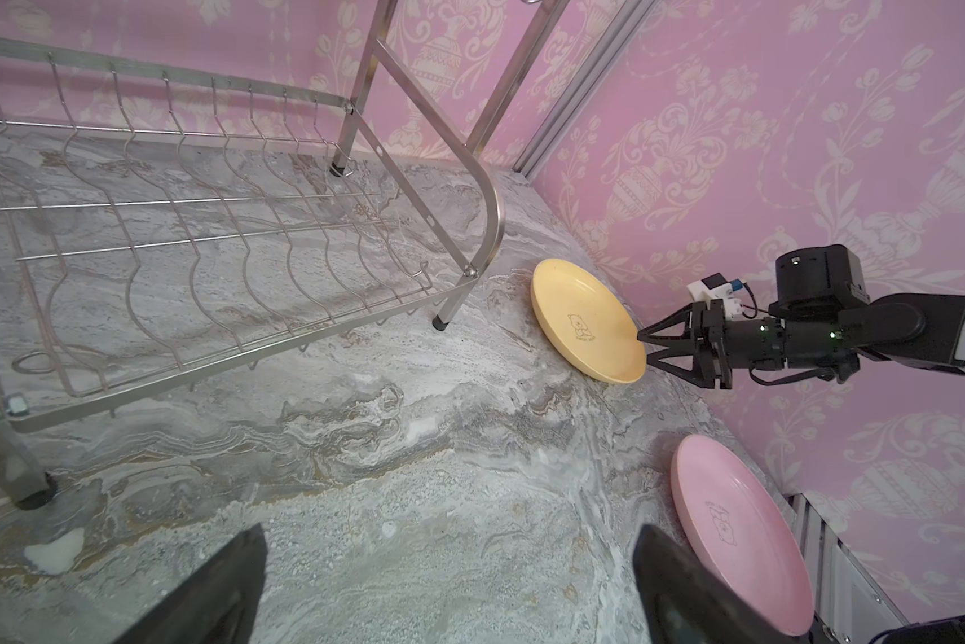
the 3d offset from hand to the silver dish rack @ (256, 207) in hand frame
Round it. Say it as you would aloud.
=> left seven inches / up one inch / forward thirteen inches
